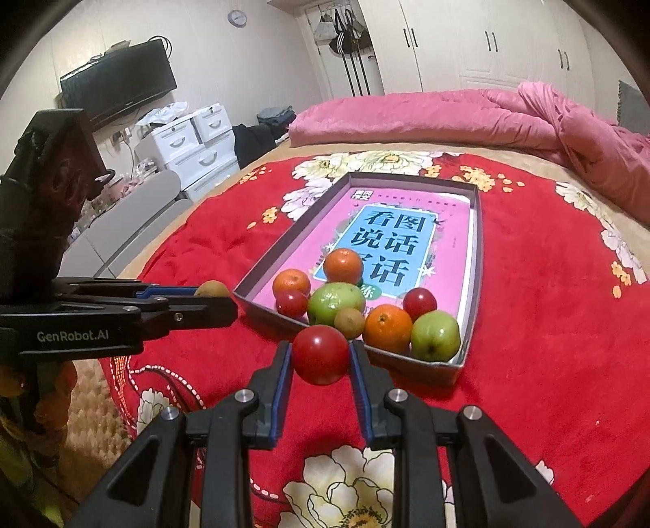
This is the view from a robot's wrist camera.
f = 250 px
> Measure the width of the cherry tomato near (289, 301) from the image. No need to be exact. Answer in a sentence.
It measures about 29mm.
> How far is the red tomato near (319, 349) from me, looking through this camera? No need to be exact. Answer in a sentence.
It's roughly 104mm from the lens.
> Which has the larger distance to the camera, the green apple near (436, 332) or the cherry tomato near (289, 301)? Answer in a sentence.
It's the cherry tomato.
